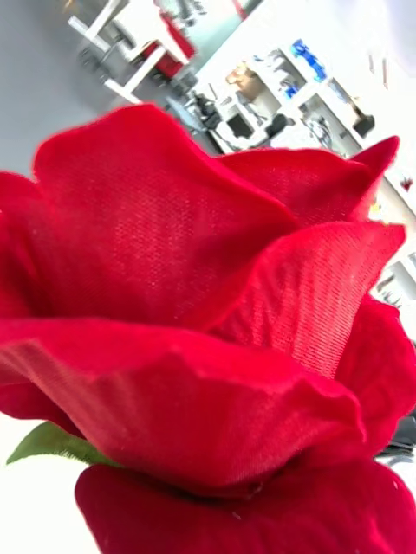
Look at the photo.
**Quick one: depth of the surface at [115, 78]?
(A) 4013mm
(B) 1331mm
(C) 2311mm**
A

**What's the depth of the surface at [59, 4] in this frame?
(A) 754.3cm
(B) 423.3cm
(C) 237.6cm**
B

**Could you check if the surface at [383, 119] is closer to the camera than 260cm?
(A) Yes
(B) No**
B

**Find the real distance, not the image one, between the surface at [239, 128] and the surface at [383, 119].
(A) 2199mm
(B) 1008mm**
A

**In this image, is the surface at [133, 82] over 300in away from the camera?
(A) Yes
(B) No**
B

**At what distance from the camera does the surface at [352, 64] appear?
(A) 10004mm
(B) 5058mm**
B

